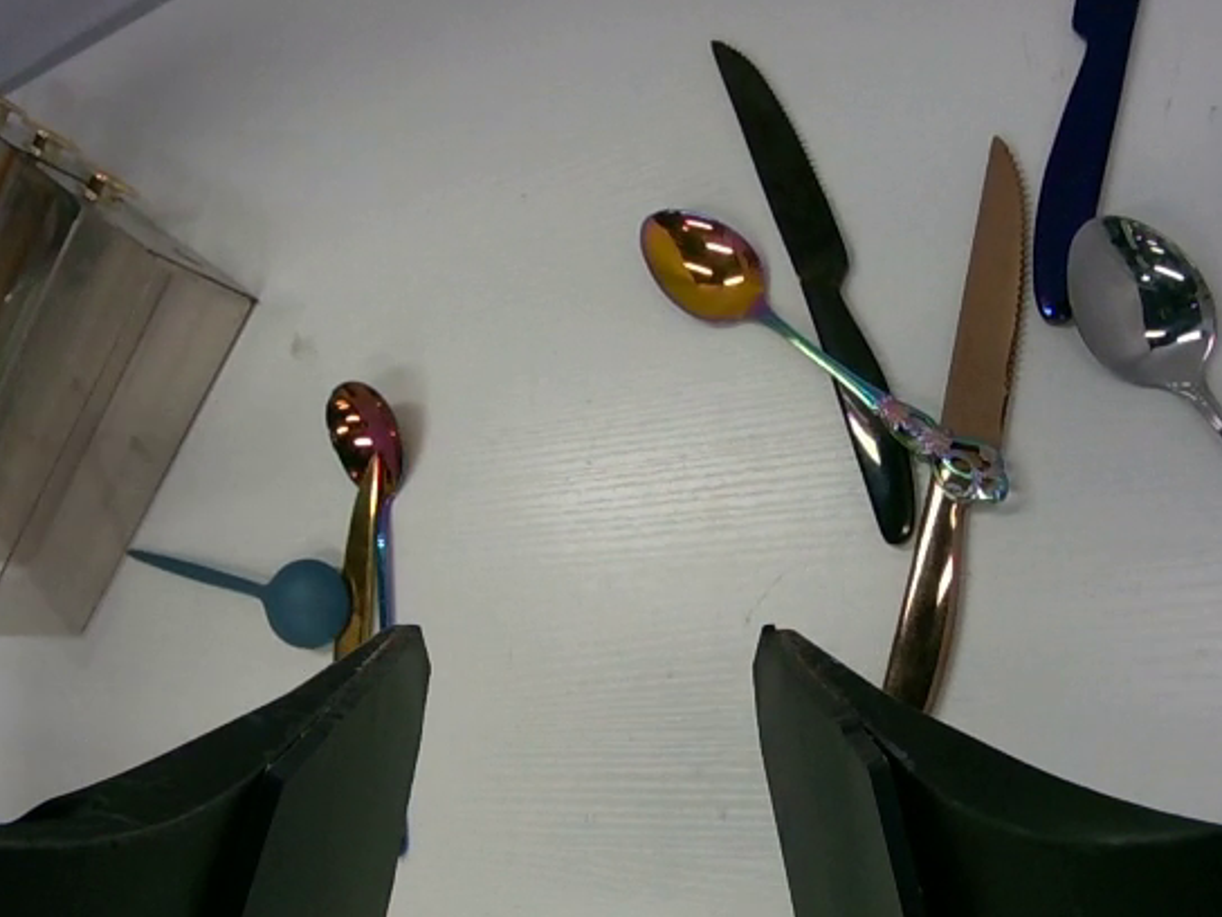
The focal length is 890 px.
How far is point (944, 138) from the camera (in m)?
0.304
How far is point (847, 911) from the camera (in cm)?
9.4
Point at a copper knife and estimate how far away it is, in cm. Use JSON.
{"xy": [989, 322], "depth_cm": 28.5}
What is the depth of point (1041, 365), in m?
0.279
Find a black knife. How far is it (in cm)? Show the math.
Location: (1074, 189)
Endpoints: (1052, 147), (1105, 157)
Apparent size = √((1105 − 1052)² + (157 − 147)²) = 54 px
Actual size ≈ 1.6 cm
Distance = focal length × actual size ÷ apparent size = 890 × 1.6 ÷ 54 = 26.4 cm
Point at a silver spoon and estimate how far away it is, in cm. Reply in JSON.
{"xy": [1144, 313], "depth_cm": 25.3}
